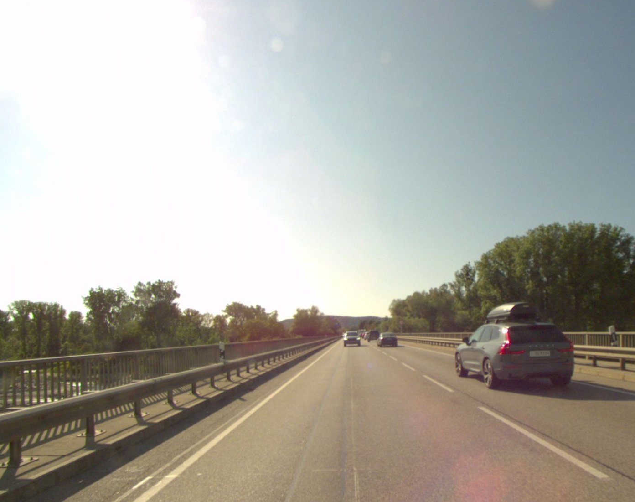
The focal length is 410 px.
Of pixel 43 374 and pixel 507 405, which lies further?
pixel 507 405

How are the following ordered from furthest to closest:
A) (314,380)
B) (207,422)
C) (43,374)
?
(314,380) → (207,422) → (43,374)

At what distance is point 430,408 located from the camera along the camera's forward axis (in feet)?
25.7

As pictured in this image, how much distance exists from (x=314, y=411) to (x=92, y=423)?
14.4 feet

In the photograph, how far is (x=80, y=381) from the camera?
294 inches

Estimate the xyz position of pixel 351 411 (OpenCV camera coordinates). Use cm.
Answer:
(71, 326, 805)

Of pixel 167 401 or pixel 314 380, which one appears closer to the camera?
pixel 167 401

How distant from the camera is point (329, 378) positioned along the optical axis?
1461 centimetres

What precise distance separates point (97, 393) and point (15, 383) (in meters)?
1.98

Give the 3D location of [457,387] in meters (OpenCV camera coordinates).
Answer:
(3.77, 3.61, 10.37)

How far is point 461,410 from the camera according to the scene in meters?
7.53

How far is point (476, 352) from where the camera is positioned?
1039cm

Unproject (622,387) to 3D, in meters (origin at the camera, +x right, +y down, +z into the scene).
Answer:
(7.40, 3.22, 9.06)

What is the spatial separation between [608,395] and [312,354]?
24804mm

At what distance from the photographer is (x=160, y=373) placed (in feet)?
34.6

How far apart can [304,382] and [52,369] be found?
8.00m

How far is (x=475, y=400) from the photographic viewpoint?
28.0 feet

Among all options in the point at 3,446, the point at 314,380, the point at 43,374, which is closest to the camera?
the point at 3,446

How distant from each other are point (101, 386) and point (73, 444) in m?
2.44

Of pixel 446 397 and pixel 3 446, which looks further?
pixel 446 397

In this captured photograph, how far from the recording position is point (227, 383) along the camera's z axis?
40.6 ft

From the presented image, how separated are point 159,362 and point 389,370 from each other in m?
8.89

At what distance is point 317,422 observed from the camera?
7123mm
